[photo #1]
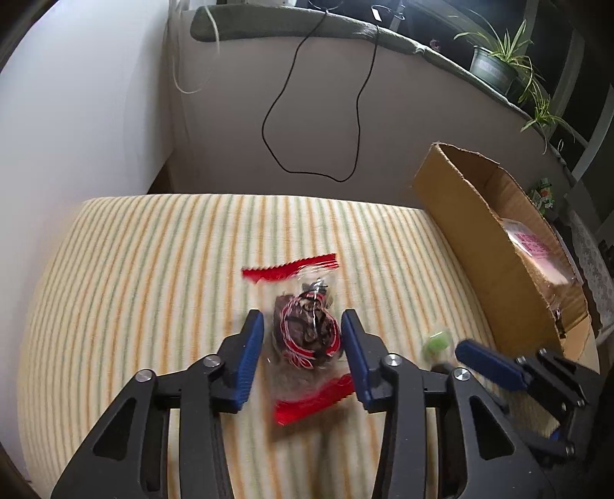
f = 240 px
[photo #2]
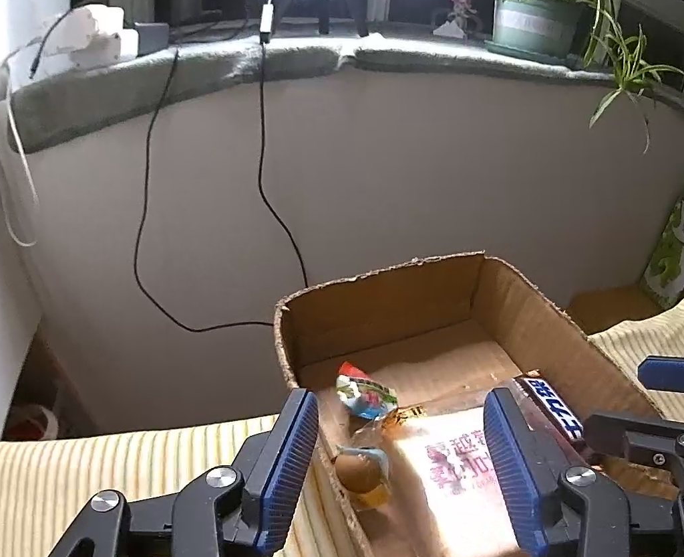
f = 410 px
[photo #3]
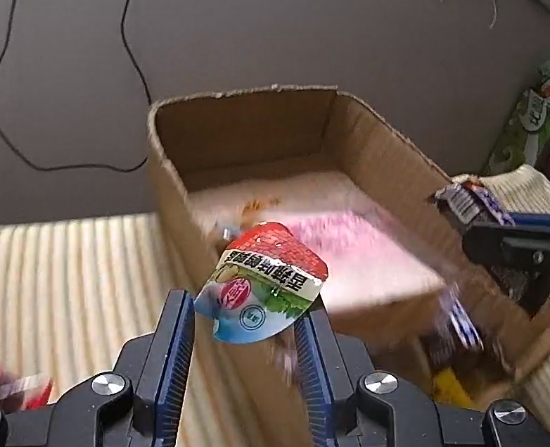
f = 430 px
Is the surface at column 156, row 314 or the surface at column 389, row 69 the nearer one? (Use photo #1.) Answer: The surface at column 156, row 314.
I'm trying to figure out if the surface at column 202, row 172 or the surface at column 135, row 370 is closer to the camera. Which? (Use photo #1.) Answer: The surface at column 135, row 370.
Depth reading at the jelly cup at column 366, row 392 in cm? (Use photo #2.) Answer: 24.0 centimetres.
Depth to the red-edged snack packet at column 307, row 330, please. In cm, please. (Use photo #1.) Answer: 10.5 centimetres.
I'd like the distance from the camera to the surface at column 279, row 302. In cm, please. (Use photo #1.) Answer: 11.4 centimetres.
